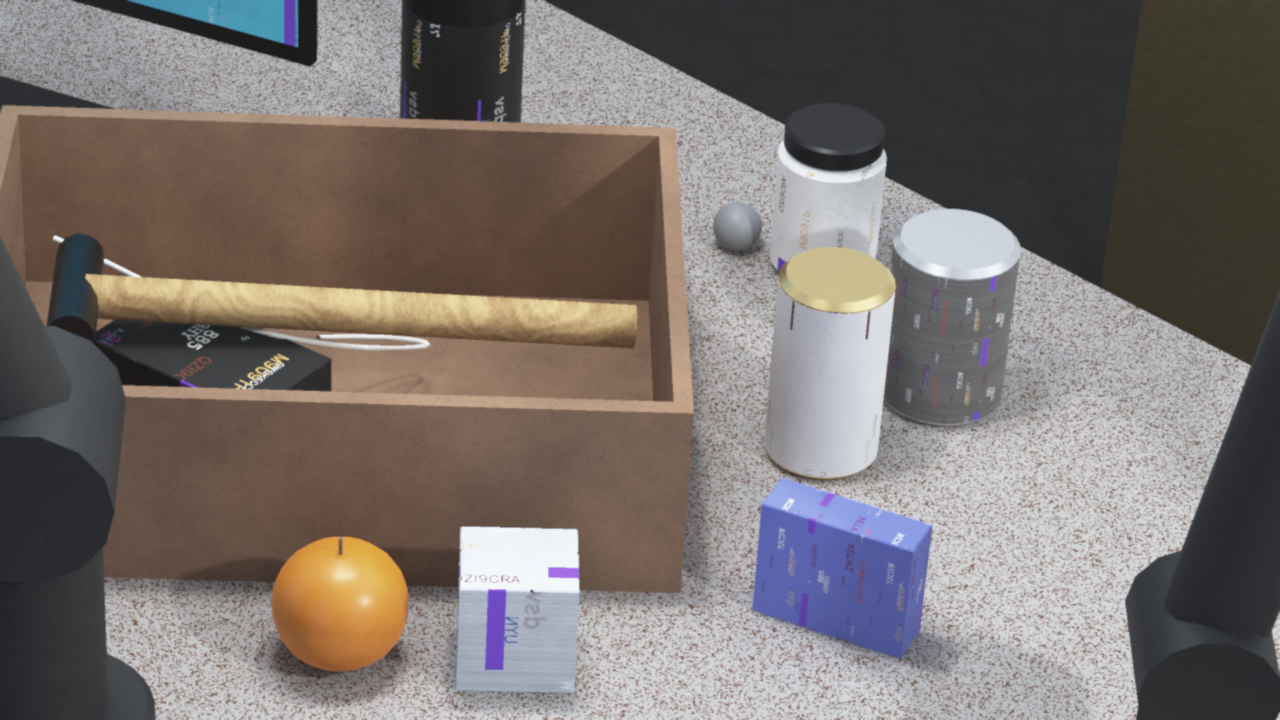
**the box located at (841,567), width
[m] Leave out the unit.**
0.09

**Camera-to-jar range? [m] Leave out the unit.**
2.23

